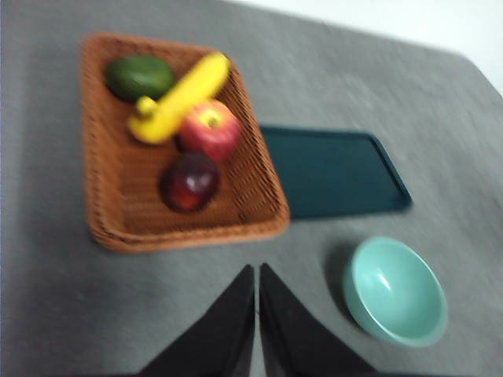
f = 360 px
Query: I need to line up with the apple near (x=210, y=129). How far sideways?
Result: left by 0.054 meters
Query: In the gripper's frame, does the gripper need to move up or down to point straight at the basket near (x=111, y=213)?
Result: down
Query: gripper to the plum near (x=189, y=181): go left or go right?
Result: left
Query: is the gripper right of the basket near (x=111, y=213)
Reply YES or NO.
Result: YES
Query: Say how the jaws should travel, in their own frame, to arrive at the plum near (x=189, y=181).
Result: left by 0.068 meters, then down by 0.045 meters, then forward by 0.228 meters
